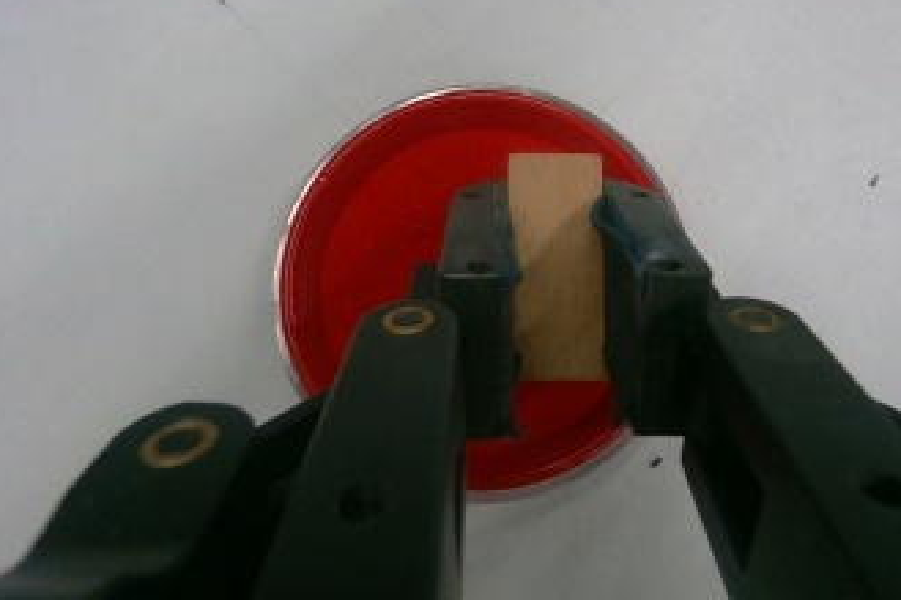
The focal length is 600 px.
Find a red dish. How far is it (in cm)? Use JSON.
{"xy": [436, 143], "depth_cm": 11.6}
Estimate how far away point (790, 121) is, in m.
0.130
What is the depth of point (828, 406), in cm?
6.1
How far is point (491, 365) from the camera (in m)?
0.082
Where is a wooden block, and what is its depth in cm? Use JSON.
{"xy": [554, 182], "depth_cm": 10.0}
